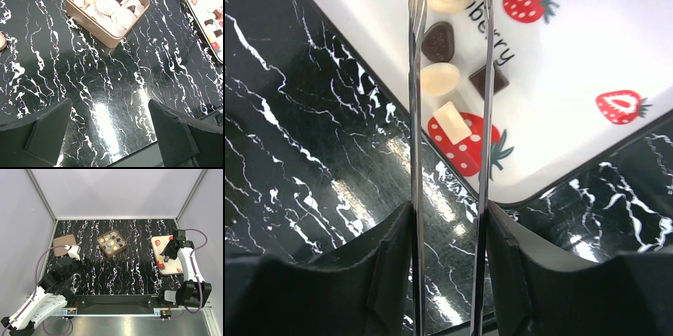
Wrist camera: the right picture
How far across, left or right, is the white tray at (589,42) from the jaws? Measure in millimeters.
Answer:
118 mm to the right.
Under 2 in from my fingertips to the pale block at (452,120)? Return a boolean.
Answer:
False
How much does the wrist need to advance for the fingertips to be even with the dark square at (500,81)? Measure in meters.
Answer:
0.138 m.
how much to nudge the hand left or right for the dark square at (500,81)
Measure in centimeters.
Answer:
Probably 4.6 cm to the right.
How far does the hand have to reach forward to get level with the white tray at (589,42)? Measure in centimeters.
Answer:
About 14.8 cm along the axis.
